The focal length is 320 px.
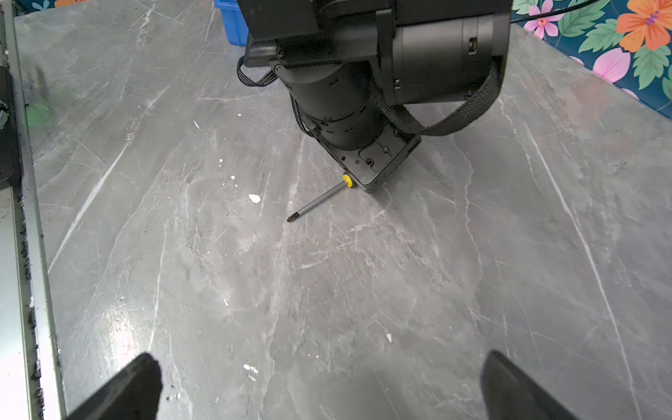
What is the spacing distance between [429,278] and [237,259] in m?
0.176

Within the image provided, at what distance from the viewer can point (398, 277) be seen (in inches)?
12.06

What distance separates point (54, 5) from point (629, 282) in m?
0.898

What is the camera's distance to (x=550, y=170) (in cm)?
38.9

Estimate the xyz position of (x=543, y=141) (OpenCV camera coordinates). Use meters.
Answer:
(0.252, -0.080, 0.411)

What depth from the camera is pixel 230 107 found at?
1.291 feet

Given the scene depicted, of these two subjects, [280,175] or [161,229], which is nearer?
[161,229]

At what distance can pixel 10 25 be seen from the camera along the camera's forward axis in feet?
1.428

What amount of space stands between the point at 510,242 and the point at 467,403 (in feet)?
0.487

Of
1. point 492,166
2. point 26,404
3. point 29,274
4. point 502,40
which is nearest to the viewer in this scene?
point 502,40

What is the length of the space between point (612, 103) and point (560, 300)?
1.030 ft

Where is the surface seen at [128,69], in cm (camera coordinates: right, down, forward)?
(-28.5, -18.1, 41.2)

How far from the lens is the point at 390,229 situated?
330 mm

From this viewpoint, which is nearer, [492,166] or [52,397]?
[52,397]

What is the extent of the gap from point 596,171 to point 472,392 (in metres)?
0.292

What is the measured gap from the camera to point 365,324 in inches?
11.14

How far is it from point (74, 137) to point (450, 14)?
1.338 ft

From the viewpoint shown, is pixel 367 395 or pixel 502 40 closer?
pixel 502 40

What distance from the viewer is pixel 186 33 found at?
460 millimetres

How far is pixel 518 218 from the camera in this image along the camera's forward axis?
1.151 feet

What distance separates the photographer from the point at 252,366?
0.258 meters

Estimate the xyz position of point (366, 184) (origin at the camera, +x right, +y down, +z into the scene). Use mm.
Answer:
(24, -20, 259)

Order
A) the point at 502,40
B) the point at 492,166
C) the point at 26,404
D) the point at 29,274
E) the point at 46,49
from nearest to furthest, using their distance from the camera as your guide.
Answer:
the point at 502,40
the point at 26,404
the point at 29,274
the point at 492,166
the point at 46,49
